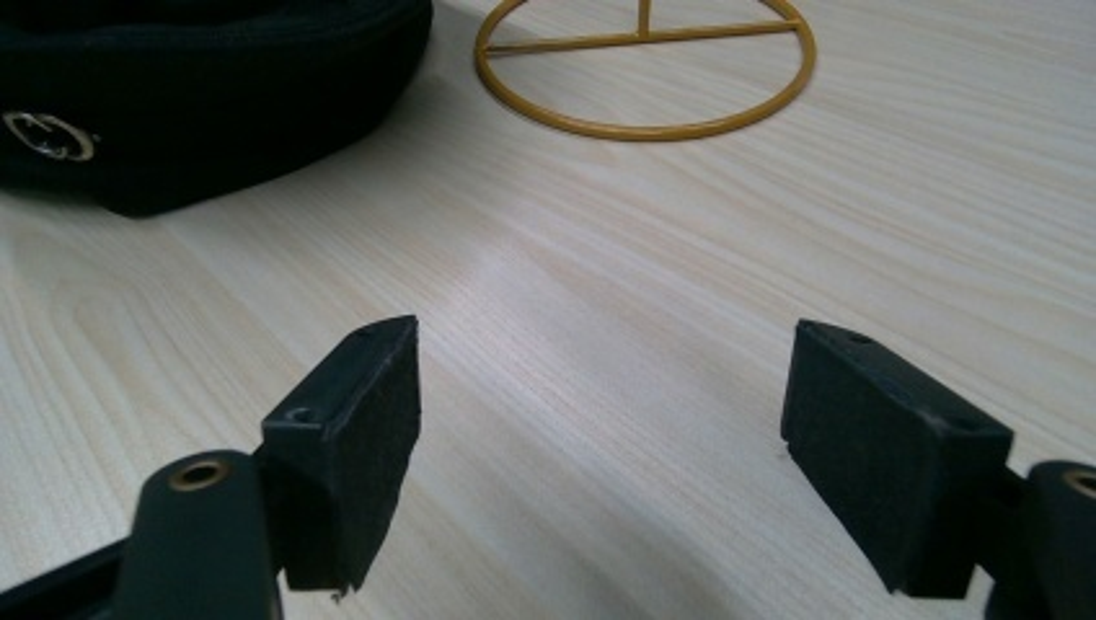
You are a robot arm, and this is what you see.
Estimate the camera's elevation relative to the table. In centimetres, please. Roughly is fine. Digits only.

14

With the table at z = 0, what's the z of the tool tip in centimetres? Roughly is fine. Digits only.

5

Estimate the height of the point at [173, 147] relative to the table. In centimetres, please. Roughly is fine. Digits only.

2

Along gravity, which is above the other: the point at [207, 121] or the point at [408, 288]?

point at [207, 121]

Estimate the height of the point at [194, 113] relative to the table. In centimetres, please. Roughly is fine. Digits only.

3

